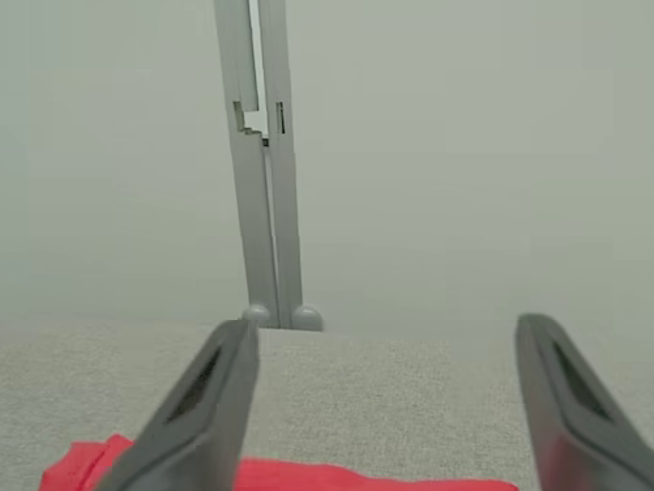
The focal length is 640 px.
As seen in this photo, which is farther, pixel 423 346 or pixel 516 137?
pixel 516 137

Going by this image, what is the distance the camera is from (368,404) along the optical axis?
1.301 ft

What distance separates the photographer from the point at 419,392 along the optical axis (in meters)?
0.411

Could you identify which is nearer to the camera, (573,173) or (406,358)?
(406,358)

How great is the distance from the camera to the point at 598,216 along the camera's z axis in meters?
0.739

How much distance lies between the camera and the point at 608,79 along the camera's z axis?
69.0 cm

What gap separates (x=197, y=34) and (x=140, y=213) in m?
0.239

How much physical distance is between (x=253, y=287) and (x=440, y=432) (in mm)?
524

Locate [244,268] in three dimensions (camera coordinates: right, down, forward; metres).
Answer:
(-0.106, 0.032, 0.852)

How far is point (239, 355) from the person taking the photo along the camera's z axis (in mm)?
99

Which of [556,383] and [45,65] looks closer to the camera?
[556,383]

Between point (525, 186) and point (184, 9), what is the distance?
1.436ft

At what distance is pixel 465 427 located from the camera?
370mm

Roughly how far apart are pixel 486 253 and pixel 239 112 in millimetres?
342

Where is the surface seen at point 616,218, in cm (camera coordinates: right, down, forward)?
(33.8, -3.1, 73.6)

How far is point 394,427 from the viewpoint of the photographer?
372mm

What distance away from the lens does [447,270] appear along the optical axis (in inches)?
31.44

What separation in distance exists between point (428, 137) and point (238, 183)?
24.1cm

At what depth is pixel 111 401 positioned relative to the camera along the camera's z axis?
1.352ft

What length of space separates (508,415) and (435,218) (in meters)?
0.422

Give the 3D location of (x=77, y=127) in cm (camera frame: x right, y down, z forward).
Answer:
(-30.8, -14.5, 83.0)

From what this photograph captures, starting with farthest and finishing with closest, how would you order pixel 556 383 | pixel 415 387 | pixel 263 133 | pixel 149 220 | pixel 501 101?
1. pixel 149 220
2. pixel 263 133
3. pixel 501 101
4. pixel 415 387
5. pixel 556 383

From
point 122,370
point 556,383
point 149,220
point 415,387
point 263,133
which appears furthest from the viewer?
point 149,220
